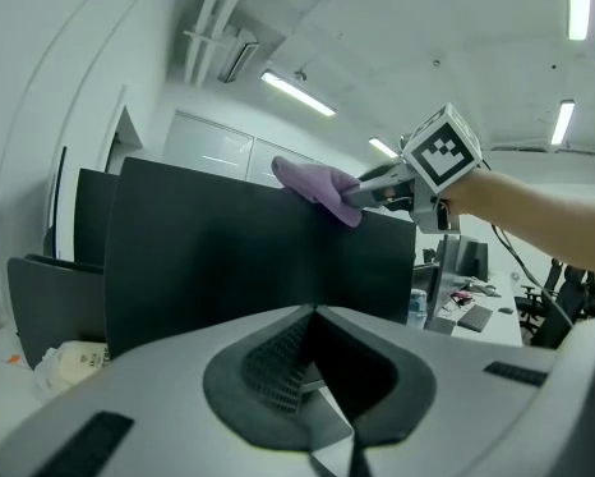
<question>Could you check if point (444, 154) is closer to the camera than 0.12 metres?</question>
<answer>No</answer>
<question>Estimate the true distance between point (444, 154) and point (365, 100). No need to be exact.</question>
<answer>Roughly 3.8 metres</answer>
<question>Quick one: point (467, 188) nearer the lens than point (148, 157)?</question>
<answer>Yes</answer>
<question>Please determine how far apart point (148, 157) and point (414, 51) are. No need to be exact.</question>
<answer>Roughly 3.7 metres</answer>
<question>How far does the camera sit from point (365, 100)? No need to be exact.</question>
<answer>Roughly 2.8 metres</answer>
<question>Looking from the camera, how much further away is point (359, 96) than point (414, 51)? No need to be exact.</question>
<answer>Roughly 1.2 metres</answer>
<question>Checking: how far is point (161, 129) from my camera right now? No need to be exact.</question>
<answer>Roughly 1.9 metres</answer>
<question>Give the 3D distance separating point (161, 129) and point (359, 96). No need to be exact.</question>
<answer>Roughly 3.2 metres</answer>
